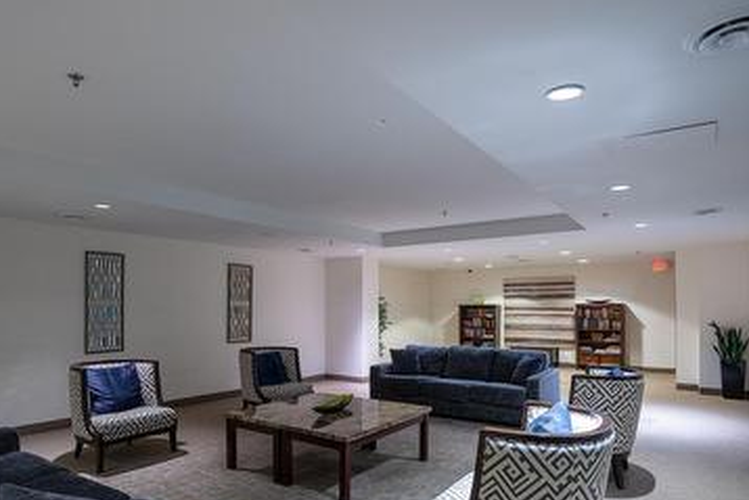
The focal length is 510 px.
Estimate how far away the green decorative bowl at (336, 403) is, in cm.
457.4
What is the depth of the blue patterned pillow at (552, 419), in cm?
252.2
